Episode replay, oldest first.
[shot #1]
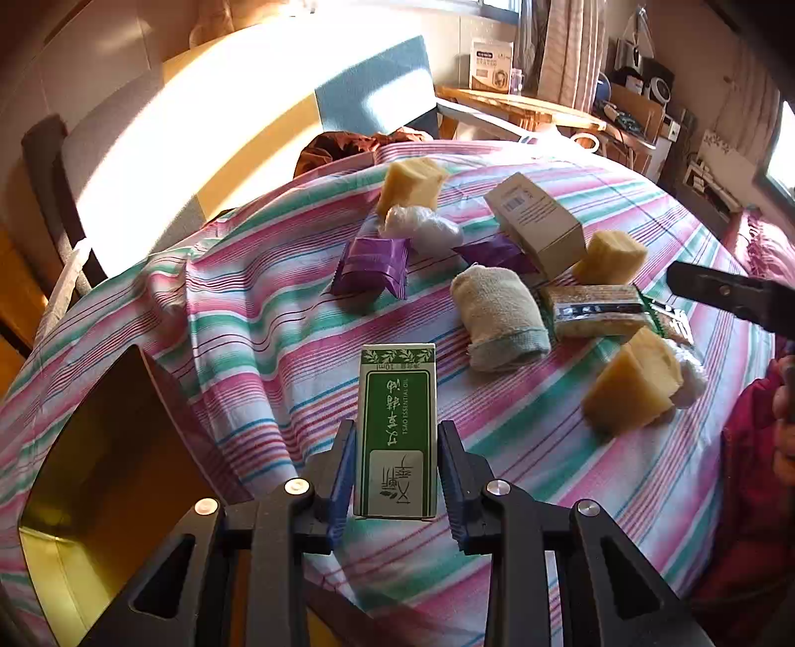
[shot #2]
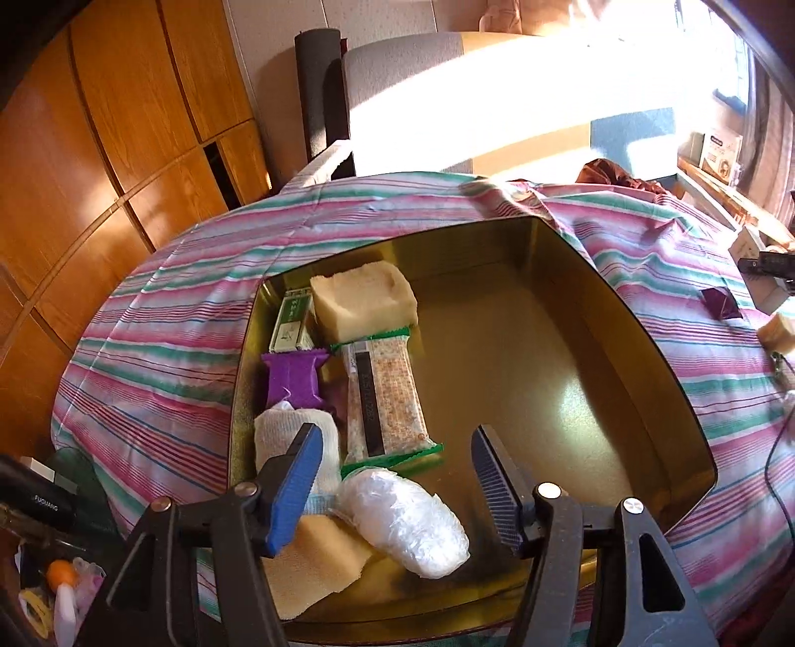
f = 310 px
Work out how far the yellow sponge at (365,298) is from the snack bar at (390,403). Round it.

9 centimetres

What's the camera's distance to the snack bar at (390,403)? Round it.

19 centimetres

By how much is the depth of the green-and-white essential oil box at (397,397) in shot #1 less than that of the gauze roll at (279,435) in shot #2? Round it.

5 centimetres

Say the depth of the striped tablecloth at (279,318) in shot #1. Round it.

23 centimetres

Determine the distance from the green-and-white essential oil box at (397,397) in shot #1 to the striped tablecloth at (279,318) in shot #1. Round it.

15 centimetres

